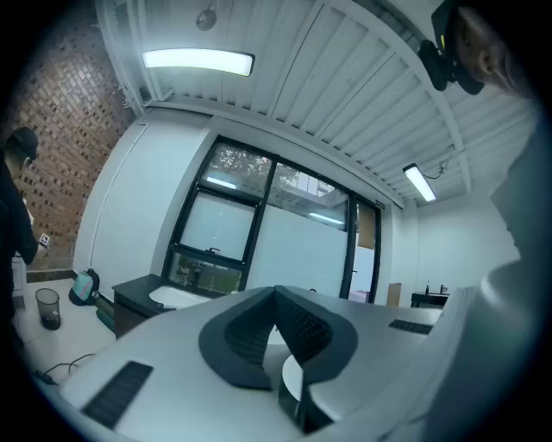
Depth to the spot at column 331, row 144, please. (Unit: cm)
It's roughly 319.1 cm from the lens.
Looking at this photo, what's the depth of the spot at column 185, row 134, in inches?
84.0 in, roughly.
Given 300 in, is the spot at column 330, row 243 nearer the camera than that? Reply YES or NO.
YES.
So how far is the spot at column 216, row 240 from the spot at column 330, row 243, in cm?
Looks like 284.6 cm.
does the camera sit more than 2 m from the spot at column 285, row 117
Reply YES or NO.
YES.
